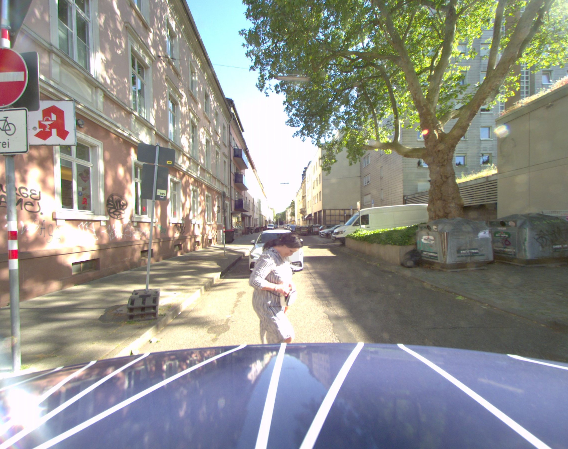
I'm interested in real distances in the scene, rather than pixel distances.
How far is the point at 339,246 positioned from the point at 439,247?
9.77 m

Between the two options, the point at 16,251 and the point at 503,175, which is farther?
the point at 503,175

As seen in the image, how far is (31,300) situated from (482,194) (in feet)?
72.9

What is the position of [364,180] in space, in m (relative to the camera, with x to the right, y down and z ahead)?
(11.97, -6.53, 33.83)

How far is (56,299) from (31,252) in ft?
3.48

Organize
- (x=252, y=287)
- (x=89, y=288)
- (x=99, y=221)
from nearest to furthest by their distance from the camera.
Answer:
(x=252, y=287)
(x=89, y=288)
(x=99, y=221)

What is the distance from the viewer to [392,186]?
2554 cm

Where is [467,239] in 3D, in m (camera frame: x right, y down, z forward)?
(5.48, 0.45, 6.77)

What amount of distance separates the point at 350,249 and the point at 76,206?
12.8 metres

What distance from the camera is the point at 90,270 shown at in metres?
5.79

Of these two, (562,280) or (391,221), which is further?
(391,221)

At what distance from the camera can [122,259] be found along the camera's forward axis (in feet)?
22.3

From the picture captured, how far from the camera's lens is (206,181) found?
15.0 metres

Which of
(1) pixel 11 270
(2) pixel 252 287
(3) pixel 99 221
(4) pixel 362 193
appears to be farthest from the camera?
(4) pixel 362 193

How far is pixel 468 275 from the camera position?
22.6ft

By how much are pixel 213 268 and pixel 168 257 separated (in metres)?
2.49

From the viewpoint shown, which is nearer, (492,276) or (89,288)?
(89,288)

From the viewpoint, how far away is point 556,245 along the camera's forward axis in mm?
6774

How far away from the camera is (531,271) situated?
22.7 ft

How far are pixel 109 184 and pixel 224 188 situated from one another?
44.4 feet

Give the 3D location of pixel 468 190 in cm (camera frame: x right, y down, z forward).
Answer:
(1244, -226, 1536)

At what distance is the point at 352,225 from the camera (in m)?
15.7

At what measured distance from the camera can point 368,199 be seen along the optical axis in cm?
3271
